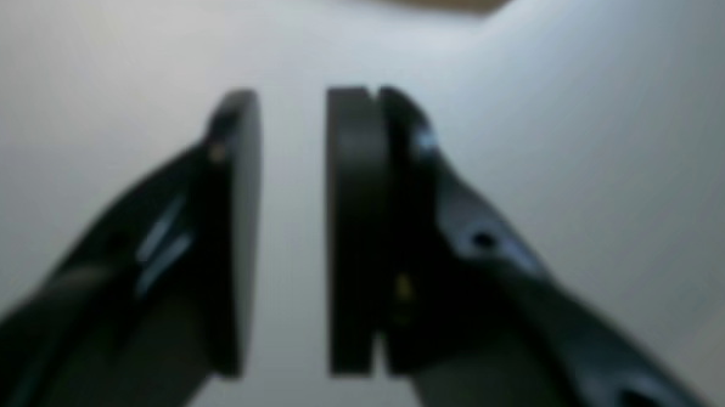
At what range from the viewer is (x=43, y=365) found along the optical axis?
0.06 metres

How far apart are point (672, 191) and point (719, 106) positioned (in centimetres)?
3.5

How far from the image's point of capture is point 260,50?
0.20m

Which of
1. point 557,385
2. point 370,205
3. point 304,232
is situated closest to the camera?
point 557,385

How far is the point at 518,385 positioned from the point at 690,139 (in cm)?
15.9

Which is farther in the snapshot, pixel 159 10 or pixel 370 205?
pixel 159 10

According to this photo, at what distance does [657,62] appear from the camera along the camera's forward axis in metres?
0.21

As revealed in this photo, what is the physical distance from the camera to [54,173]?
172 mm

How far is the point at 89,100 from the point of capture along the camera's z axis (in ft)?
0.59

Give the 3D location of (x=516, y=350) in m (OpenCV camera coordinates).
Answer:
(0.016, 0.015, 0.069)

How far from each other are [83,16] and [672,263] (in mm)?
182

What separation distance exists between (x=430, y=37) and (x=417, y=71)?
13 mm

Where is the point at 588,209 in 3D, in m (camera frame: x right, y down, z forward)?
(0.062, 0.002, 0.189)

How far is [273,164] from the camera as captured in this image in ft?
0.60

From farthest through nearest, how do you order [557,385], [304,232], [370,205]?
[304,232] > [370,205] > [557,385]

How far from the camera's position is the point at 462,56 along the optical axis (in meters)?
0.20

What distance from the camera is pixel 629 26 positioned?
215 mm

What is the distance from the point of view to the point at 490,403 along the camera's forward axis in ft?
0.25

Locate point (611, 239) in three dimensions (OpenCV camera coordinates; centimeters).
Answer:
(6.8, 1.0, 18.6)

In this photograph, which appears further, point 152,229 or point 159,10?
point 159,10

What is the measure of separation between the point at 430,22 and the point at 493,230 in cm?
13.6

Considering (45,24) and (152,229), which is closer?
(152,229)

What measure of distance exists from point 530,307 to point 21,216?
14.4 centimetres
